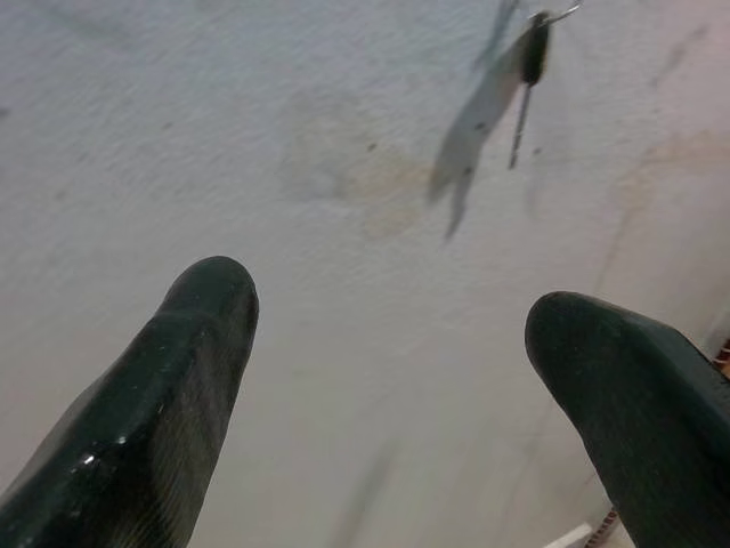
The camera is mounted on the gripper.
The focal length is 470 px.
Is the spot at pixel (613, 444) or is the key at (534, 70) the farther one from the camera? The key at (534, 70).
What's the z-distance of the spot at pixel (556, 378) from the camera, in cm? 10 cm.
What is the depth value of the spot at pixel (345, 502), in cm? 40 cm.
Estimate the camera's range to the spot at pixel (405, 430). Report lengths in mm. 381 mm.
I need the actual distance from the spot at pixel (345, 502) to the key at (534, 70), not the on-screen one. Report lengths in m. 0.36 m.
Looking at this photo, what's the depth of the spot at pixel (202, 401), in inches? 3 in.
